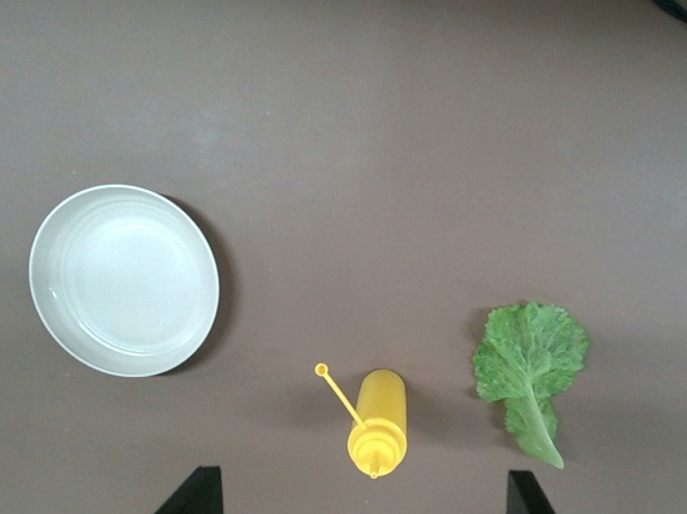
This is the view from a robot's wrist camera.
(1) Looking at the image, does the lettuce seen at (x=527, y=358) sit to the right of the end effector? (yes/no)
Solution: yes
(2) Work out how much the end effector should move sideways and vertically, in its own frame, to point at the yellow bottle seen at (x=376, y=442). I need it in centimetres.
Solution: 0.6 cm left and 7.4 cm down
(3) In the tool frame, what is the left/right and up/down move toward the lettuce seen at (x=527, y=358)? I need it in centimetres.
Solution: 14.3 cm right and 3.5 cm down
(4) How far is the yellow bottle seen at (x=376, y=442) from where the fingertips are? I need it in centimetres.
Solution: 22.2 cm
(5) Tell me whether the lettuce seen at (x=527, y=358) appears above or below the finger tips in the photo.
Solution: above
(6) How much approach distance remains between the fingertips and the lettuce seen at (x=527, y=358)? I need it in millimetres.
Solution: 329 mm
